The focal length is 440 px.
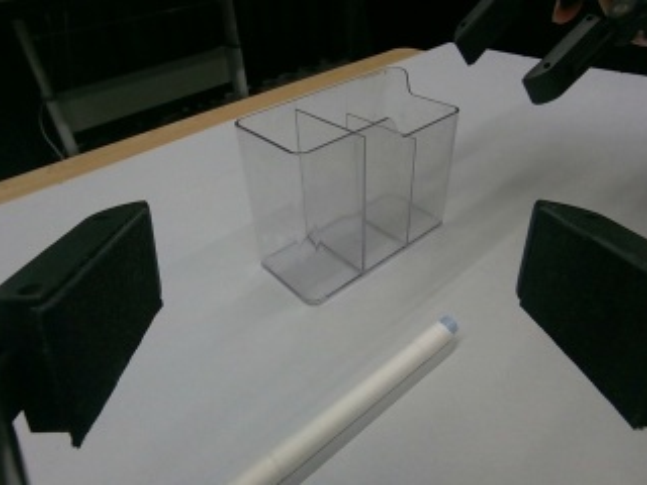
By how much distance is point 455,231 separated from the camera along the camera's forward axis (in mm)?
323

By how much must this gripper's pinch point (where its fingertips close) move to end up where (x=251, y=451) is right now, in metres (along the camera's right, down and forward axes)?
(-0.039, 0.095, 0.089)

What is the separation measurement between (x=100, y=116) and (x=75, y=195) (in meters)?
1.451

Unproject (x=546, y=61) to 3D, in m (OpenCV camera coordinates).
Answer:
(0.110, -0.090, 0.219)

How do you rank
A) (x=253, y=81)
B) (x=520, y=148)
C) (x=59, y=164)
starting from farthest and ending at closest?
1. (x=253, y=81)
2. (x=59, y=164)
3. (x=520, y=148)

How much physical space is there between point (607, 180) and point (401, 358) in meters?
0.262

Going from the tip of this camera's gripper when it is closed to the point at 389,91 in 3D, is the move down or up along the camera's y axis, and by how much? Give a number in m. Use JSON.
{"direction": "up", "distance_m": 0.102}

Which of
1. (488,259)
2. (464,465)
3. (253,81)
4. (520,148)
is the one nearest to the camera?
(464,465)

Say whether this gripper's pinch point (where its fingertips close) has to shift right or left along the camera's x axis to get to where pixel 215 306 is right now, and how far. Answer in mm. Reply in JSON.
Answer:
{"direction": "left", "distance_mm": 75}

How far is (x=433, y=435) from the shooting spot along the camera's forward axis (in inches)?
7.99

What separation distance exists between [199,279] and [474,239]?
19.5 cm

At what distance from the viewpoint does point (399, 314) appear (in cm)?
26.3

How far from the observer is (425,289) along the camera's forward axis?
27.8 centimetres

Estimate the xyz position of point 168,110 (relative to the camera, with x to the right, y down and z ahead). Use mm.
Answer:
(-797, -682, 2231)

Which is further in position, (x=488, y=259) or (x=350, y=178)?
(x=488, y=259)

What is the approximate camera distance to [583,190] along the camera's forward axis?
0.354 m

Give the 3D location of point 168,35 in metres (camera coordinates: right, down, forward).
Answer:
(-0.742, -0.994, 2.072)

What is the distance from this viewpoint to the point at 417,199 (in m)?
0.289

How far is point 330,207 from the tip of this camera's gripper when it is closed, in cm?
13.7

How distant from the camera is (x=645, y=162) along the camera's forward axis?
382mm

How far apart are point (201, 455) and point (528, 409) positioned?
0.511ft

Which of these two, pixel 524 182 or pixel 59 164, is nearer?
pixel 524 182

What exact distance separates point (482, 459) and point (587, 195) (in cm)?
24.8

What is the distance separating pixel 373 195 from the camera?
0.260m

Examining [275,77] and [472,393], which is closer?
[472,393]

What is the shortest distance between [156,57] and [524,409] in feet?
7.509

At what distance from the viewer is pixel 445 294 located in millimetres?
274
